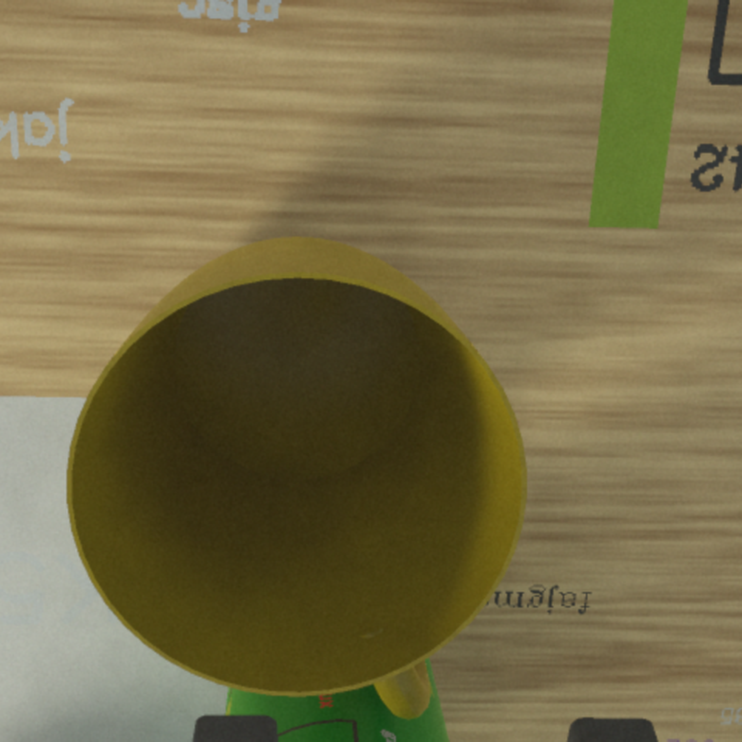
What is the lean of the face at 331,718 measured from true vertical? 0 deg
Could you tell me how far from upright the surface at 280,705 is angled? 0 deg
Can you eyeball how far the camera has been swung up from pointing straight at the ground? 17 deg
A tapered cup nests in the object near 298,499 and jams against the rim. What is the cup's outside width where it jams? 0.087 meters
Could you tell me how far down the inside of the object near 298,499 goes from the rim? 0.093 meters
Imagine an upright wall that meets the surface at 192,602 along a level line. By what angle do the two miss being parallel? 1 deg
